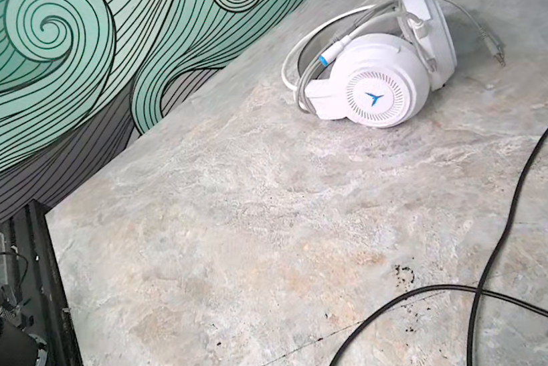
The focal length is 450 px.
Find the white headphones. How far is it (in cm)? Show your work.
Location: (385, 72)
Edges: (295, 92), (452, 42)
Apparent span = sqrt((452 - 295)^2 + (92 - 42)^2) = 165 px
Real span: about 16.8 cm
Distance from the camera = focal length * real span / apparent span = 450 * 16.8 / 165 = 45.8 cm
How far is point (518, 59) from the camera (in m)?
0.481
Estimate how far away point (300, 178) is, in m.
0.508
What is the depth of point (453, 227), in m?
0.389
